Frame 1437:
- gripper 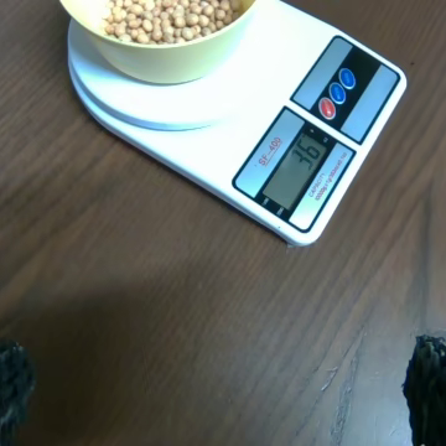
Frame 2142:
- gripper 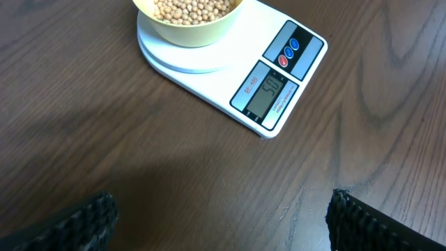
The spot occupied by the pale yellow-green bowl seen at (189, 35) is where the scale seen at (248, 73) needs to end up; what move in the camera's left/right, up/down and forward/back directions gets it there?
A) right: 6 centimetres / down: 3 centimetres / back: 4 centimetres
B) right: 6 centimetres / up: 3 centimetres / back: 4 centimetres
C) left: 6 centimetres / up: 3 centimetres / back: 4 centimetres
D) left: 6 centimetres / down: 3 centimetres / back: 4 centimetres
C
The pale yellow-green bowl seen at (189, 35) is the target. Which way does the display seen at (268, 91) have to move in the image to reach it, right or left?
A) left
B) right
A
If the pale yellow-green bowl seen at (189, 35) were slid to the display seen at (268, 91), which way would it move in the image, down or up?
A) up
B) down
B
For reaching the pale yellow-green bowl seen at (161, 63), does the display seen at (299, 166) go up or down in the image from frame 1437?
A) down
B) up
B
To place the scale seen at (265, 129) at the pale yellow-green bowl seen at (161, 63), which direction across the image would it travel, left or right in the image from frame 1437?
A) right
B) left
B
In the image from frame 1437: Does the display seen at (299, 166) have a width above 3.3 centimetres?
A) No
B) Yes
A
